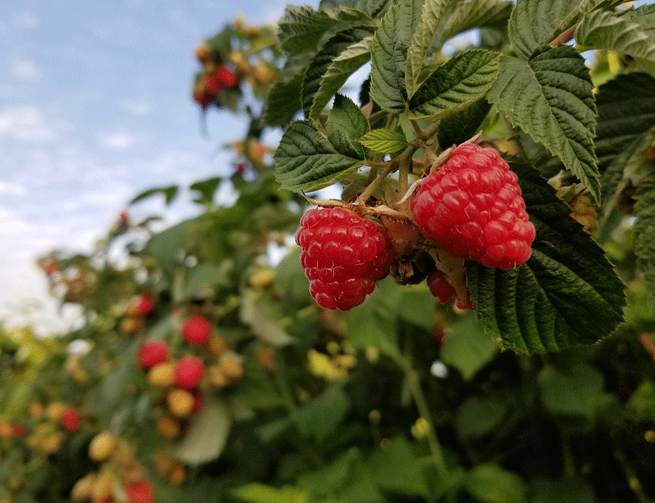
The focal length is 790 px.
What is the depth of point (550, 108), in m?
0.145
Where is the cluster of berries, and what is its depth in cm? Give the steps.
Location: (440, 213)
Endpoints: (306, 269), (522, 197)
Apparent span = √((522 − 306)² + (269 − 197)²) = 228 px
True span ≈ 4.1 cm
Distance from the camera = focal length × true span ÷ apparent span = 790 × 4.1 ÷ 228 = 14.2 cm
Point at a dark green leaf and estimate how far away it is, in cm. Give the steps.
Location: (550, 282)
Endpoints: (544, 180), (547, 350)
Apparent span = √((547 − 544)² + (350 − 180)²) = 170 px
True span ≈ 3.1 cm
Distance from the camera = focal length × true span ÷ apparent span = 790 × 3.1 ÷ 170 = 14.4 cm
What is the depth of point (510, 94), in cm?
14.5
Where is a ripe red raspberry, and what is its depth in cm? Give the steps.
Location: (476, 208)
Endpoints: (440, 168), (521, 263)
Apparent span = √((521 − 440)² + (263 − 168)²) = 125 px
True span ≈ 2.2 cm
Distance from the camera = focal length × true span ÷ apparent span = 790 × 2.2 ÷ 125 = 13.9 cm
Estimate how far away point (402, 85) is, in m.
0.146
